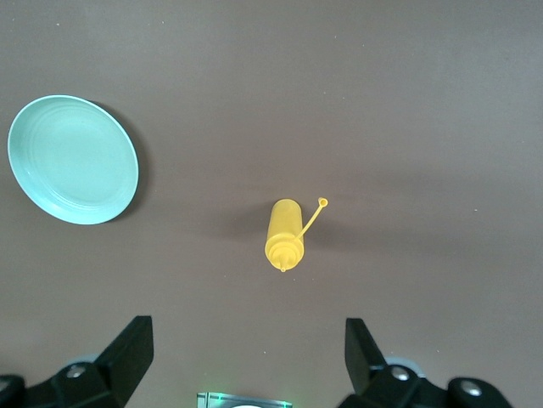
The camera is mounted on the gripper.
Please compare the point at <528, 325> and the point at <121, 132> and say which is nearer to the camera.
point at <121, 132>
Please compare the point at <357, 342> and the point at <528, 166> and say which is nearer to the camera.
point at <357, 342>
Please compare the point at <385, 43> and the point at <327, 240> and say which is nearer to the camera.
point at <385, 43>
